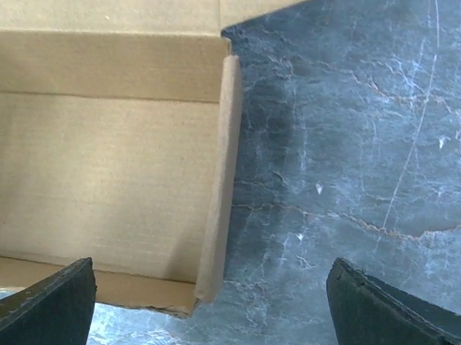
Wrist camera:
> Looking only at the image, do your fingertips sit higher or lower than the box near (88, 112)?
Lower.
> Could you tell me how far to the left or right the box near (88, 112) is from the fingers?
6.3 cm to the left.
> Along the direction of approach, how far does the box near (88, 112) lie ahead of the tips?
Around 9.3 cm.
